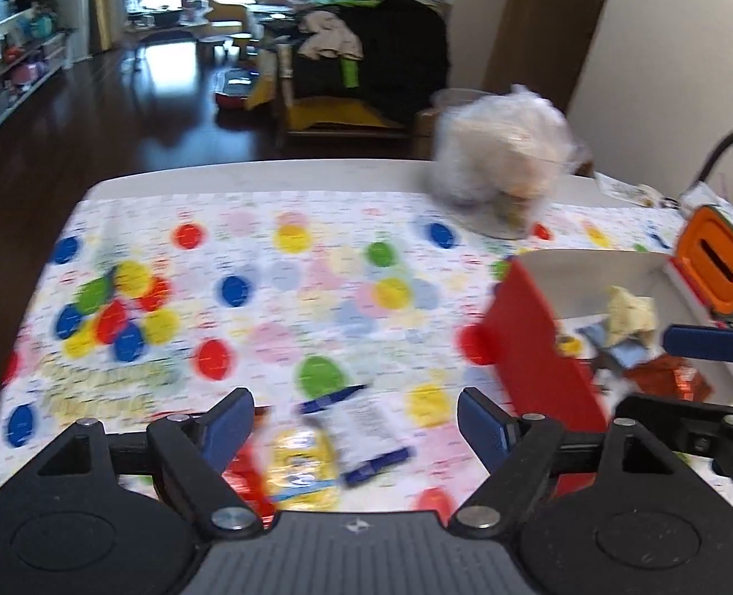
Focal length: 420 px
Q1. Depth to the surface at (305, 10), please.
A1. Depth: 172.6 cm.

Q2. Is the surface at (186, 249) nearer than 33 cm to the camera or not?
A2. no

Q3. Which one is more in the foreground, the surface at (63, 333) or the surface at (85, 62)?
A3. The surface at (63, 333), I think.

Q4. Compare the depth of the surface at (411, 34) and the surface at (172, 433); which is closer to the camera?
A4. The surface at (172, 433) sits closer.

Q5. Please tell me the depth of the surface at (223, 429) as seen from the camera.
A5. 10.9 cm.

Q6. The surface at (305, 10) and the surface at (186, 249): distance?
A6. ~188.3 cm

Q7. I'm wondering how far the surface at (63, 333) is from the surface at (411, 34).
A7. Around 193.0 cm, point to point.

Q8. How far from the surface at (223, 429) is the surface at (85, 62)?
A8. Estimated: 471.0 cm.

